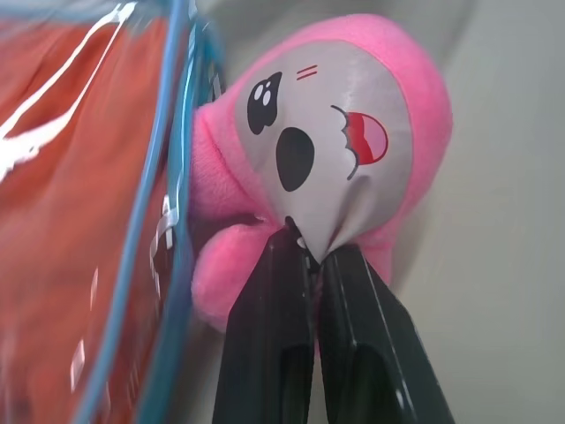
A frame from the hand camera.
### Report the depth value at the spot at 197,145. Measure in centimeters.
Its depth is about 11.3 cm.

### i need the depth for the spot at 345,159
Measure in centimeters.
Around 7.7 cm.

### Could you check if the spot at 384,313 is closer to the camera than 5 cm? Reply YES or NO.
NO

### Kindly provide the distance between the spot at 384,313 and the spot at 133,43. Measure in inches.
It comes to 5.7 in.

